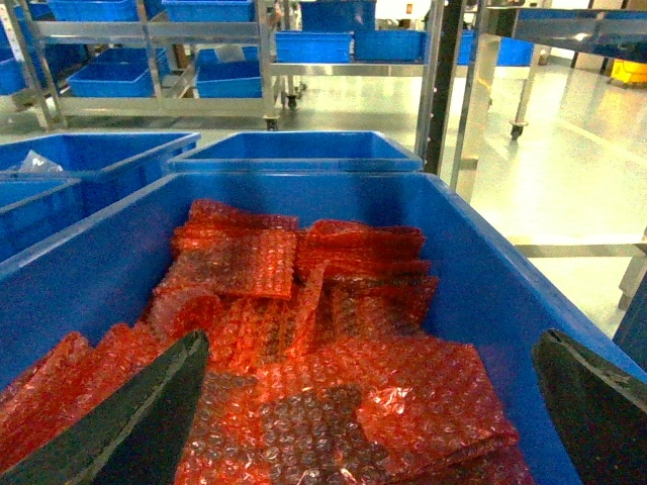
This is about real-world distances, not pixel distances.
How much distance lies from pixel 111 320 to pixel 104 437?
0.338 m

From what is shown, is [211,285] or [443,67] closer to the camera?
[211,285]

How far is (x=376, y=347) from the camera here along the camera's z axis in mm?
293

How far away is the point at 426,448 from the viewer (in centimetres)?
22.1

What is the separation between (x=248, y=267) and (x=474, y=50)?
59.3 centimetres

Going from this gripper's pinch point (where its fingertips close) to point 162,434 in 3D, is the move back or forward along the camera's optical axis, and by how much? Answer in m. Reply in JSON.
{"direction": "back", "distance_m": 0.024}

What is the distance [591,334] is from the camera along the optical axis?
0.194 m

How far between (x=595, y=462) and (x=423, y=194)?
1.523 feet

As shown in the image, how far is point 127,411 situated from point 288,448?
0.587 ft

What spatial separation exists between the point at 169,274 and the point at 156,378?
37.5 cm

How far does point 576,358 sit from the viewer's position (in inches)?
3.46

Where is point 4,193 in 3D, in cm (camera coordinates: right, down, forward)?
(-42.8, -7.6, 52.9)

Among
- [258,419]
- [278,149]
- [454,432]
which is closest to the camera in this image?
[454,432]

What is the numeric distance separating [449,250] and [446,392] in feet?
0.602

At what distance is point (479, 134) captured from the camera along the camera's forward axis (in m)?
0.786

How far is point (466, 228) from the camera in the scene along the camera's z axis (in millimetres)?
356

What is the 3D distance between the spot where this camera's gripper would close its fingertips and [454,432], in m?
0.158

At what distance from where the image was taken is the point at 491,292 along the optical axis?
29.4 cm

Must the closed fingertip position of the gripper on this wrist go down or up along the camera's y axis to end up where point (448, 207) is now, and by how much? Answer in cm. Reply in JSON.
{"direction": "up", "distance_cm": 6.8}

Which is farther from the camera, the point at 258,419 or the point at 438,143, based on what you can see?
the point at 438,143

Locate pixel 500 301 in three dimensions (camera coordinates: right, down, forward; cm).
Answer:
(11.7, 3.5, 27.7)

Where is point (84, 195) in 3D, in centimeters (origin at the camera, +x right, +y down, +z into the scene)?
(-31.9, -7.2, 52.2)

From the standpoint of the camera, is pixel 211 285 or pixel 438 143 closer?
pixel 211 285

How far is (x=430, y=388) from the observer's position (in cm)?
24.9

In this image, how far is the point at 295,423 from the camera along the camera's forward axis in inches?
9.53

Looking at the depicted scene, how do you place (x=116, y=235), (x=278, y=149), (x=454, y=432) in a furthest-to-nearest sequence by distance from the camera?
(x=278, y=149) → (x=116, y=235) → (x=454, y=432)

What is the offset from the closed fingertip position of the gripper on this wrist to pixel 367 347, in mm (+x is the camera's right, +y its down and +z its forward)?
(18, 47, 193)
